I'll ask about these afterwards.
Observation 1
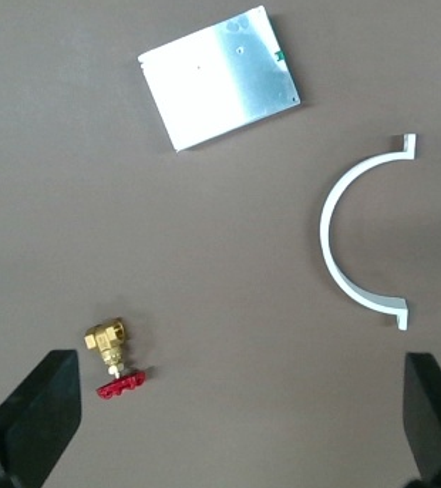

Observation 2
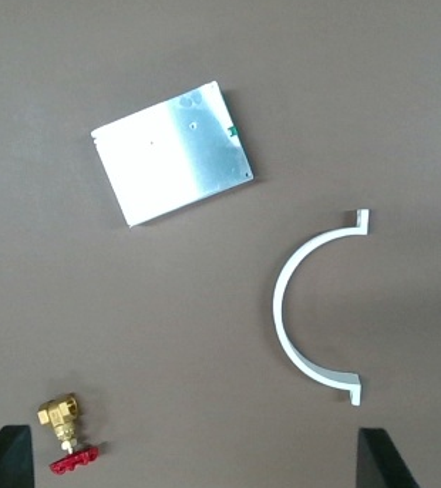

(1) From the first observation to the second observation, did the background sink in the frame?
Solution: Yes
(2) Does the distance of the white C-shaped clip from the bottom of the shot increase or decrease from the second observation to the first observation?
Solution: Increase
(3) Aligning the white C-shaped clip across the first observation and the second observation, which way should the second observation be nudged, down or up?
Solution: Up
